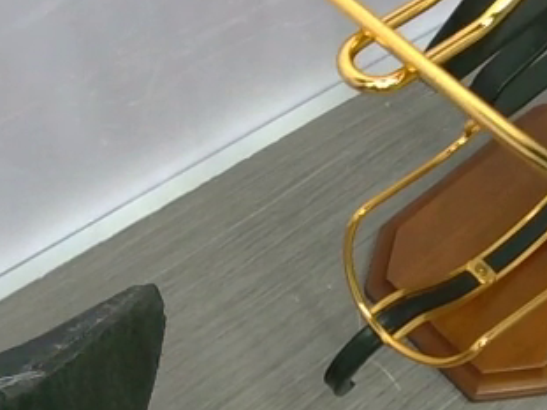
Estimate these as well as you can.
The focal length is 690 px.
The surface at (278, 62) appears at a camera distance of 47 centimetres.
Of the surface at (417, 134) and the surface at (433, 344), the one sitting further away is the surface at (417, 134).
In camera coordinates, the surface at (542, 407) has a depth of 36 centimetres.
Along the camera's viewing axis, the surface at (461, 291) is 35 centimetres out.
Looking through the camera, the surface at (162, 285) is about 43 centimetres away.
